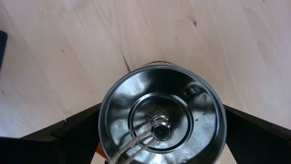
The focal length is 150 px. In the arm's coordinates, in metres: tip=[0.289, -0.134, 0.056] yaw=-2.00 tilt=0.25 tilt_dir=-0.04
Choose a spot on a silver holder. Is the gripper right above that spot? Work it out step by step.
Silver holder: at (162, 114)
Spot straight below the gripper: (160, 109)
Gap right in the picture: about 0.001 m
Gap up in the picture: about 0.004 m
Picture right, in the arm's axes = (cos(yaw), sin(yaw)) = (cos(-2.00), sin(-2.00)) = (-0.416, -0.909)
Picture up, in the arm's axes = (-sin(yaw), cos(yaw)) = (0.909, -0.416)
Move = gap right * picture right + gap up * picture up = 0.001 * (-0.416, -0.909) + 0.004 * (0.909, -0.416) = (0.003, -0.003) m
Target = tip + move = (0.289, -0.134) + (0.003, -0.003) = (0.292, -0.137) m
Distance to move = sqrt(0.003^2 + (-0.003)^2) = 0.004 m
Lined up (within 0.02 m)? 0.004 < 0.02, so yes
